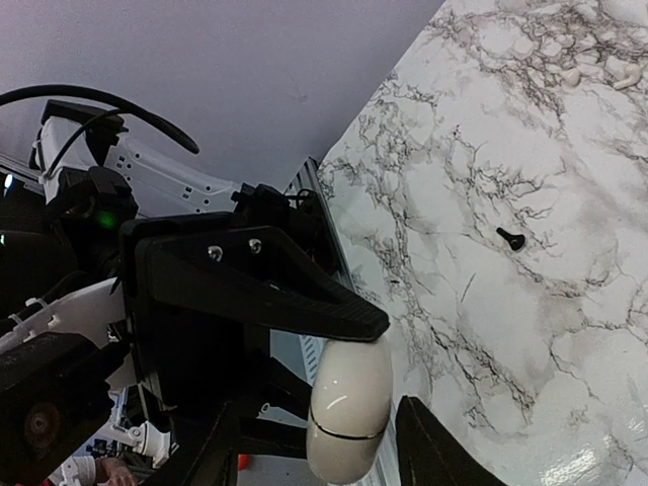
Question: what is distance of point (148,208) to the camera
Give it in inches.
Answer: 17.5 in

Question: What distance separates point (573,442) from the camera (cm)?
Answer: 15.8 cm

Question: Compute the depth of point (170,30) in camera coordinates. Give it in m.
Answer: 0.497 m

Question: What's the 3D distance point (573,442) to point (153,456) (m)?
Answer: 1.022 m

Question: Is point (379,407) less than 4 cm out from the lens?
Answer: No

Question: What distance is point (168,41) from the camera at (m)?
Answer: 0.508 m

